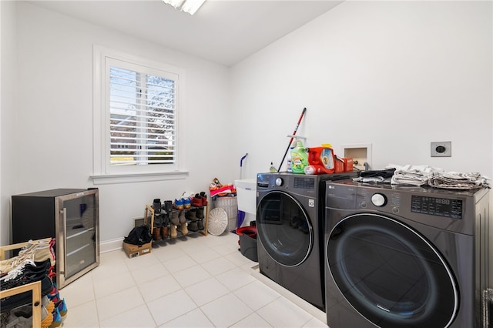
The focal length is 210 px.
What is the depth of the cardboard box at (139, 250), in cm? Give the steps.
Edge pixels: (122, 248), (151, 248)
Physical span ≈ 33.8 cm
Span in the image = 151 − 122 = 29 px
Distance from the camera = focal length × physical span / span in the image = 210 × 33.8 / 29 = 244.8 cm
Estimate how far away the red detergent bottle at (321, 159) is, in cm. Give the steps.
Edge pixels: (304, 168), (335, 168)
Physical span ≈ 24.0 cm
Span in the image = 335 − 304 = 31 px
Distance from the camera = focal length × physical span / span in the image = 210 × 24.0 / 31 = 162.6 cm
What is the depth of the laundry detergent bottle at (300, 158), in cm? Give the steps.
Edge pixels: (299, 139), (299, 173)
Physical span ≈ 29.0 cm
Span in the image = 173 − 139 = 34 px
Distance from the camera = focal length × physical span / span in the image = 210 × 29.0 / 34 = 179.1 cm
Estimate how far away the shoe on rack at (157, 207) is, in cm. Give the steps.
Edge pixels: (156, 198), (157, 213)
Physical span ≈ 19.6 cm
Span in the image = √((157 − 156)² + (213 − 198)²) = 15 px
Distance from the camera = focal length × physical span / span in the image = 210 × 19.6 / 15 = 274.4 cm
